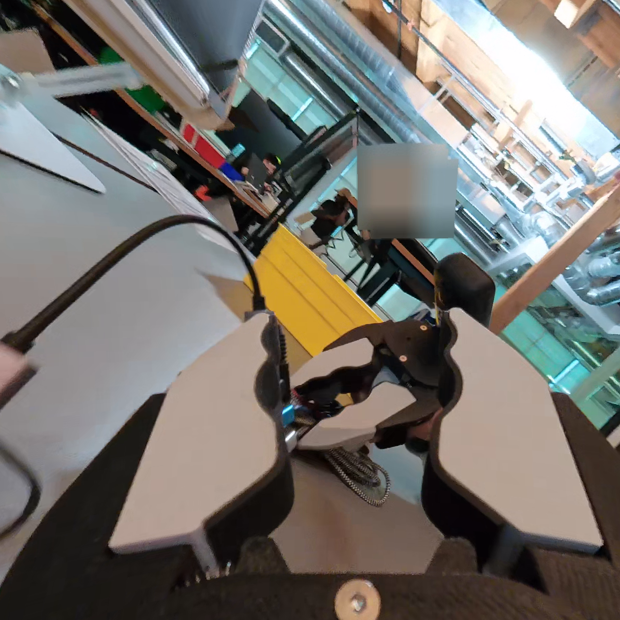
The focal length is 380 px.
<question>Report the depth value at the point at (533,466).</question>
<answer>It's roughly 6 cm from the lens.</answer>
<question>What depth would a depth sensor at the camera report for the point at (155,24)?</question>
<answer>It's roughly 35 cm from the lens.</answer>
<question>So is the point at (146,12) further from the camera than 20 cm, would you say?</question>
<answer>yes</answer>
